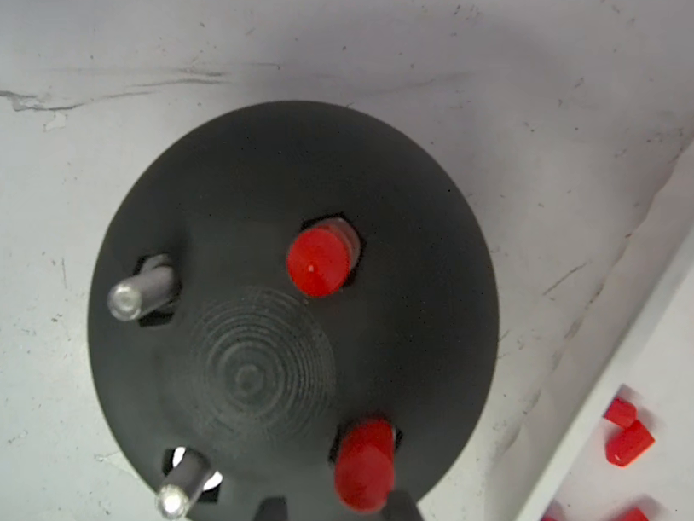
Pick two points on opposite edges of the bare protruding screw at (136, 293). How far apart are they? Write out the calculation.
Physical span ≈ 1.5 cm
Edge pixels: (109, 310), (175, 271)
Span in the image = √((175 - 109)² + (310 - 271)²) = 77 px
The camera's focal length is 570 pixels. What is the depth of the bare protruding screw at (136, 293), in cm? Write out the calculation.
Distance from the camera = focal length · physical span / span in the image = 570 · 1.5 / 77 = 11.1 cm
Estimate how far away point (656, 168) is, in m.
0.221
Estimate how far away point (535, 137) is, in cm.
22.5
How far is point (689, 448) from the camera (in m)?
0.220
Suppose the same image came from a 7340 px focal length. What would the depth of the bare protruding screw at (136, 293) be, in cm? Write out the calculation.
Distance from the camera = focal length · physical span / span in the image = 7340 · 1.5 / 77 = 143.0 cm
